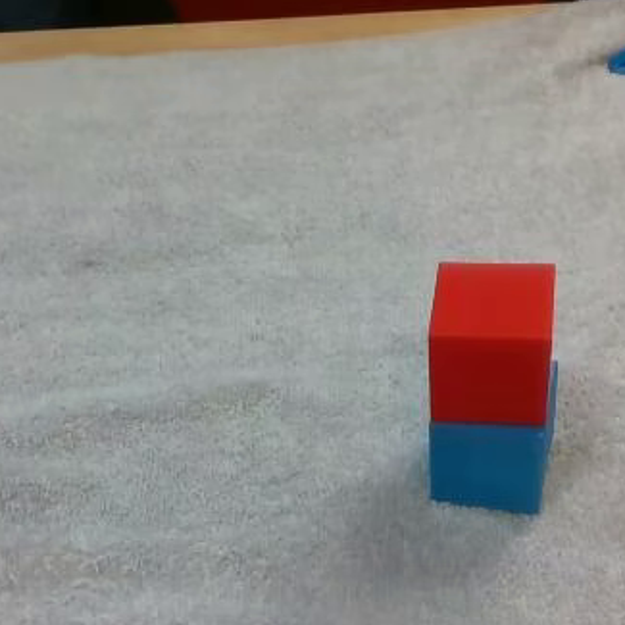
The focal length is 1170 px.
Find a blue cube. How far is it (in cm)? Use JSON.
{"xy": [483, 466], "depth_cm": 40.8}
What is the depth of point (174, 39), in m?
0.682
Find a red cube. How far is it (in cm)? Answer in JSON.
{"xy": [493, 314], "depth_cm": 37.7}
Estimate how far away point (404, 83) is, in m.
0.630
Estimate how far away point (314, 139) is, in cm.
60.0
